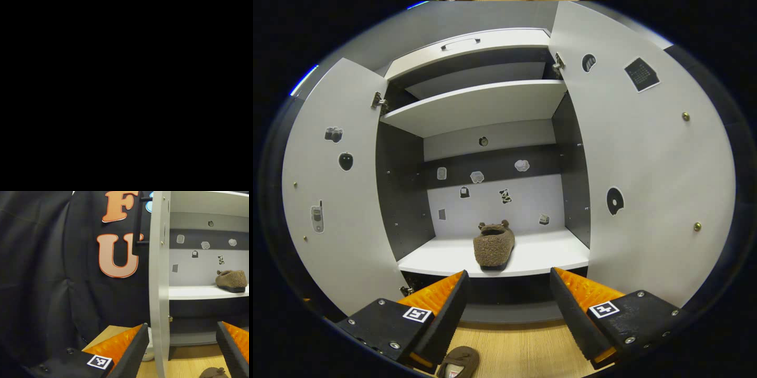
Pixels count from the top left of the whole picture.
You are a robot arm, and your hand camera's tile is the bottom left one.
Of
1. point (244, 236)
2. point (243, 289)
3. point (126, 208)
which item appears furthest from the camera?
point (126, 208)

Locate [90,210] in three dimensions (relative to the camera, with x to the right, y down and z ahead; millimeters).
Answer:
(-293, -566, 906)

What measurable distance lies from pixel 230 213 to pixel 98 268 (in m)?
0.908

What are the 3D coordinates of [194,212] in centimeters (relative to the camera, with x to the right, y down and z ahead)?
(36.0, -45.0, 61.6)

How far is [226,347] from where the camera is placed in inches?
3.57

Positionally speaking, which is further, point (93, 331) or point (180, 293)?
point (93, 331)

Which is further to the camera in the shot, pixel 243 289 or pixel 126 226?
pixel 126 226

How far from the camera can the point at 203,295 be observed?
16.05 inches

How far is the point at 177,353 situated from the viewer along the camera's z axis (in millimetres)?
538

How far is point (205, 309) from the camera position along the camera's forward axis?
67.7cm

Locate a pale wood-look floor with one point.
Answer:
[185,375]

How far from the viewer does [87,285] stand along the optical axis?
100.6 centimetres

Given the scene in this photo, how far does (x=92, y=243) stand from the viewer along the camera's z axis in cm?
94.1

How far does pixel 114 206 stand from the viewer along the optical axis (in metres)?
0.855

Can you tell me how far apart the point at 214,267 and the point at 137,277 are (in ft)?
1.531

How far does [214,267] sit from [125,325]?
0.735m

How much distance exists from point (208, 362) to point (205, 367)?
36 mm

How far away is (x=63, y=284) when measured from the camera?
90.8cm
